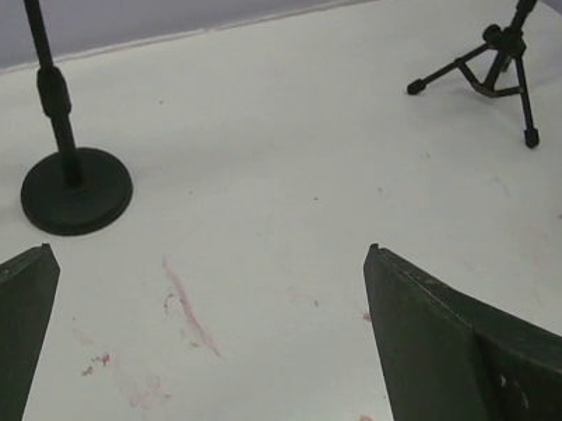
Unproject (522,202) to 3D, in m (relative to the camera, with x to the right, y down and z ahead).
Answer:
(0.253, -0.009, 0.598)

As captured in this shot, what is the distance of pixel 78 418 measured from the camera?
403 millimetres

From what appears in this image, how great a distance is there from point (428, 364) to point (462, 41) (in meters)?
0.78

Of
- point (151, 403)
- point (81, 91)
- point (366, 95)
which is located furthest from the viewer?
point (366, 95)

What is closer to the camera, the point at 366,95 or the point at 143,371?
the point at 143,371

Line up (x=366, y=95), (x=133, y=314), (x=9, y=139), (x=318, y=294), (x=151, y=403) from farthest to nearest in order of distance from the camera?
(x=366, y=95)
(x=9, y=139)
(x=318, y=294)
(x=133, y=314)
(x=151, y=403)

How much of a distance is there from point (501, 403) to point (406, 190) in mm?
525

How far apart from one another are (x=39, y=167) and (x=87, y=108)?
120mm

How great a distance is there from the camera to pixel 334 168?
1.976 ft

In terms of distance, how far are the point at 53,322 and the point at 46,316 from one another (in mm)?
342

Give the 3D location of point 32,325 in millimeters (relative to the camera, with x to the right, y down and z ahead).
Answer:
(-60, 28, 129)

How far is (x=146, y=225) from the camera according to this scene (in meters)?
0.53

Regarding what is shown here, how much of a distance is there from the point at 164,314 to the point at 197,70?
1.157 feet

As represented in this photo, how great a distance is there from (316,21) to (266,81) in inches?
6.75

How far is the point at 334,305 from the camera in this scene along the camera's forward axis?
491 millimetres

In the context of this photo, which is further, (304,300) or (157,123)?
(157,123)

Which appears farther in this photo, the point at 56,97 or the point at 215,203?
the point at 215,203

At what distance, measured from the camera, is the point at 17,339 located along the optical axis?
11.9cm

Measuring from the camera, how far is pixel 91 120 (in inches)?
24.25

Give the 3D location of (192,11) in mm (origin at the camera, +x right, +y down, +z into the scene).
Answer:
(-124, -276, 745)

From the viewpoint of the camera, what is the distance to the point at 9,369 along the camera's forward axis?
0.12 metres

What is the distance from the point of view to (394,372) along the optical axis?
0.424 feet

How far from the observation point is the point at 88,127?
607 millimetres
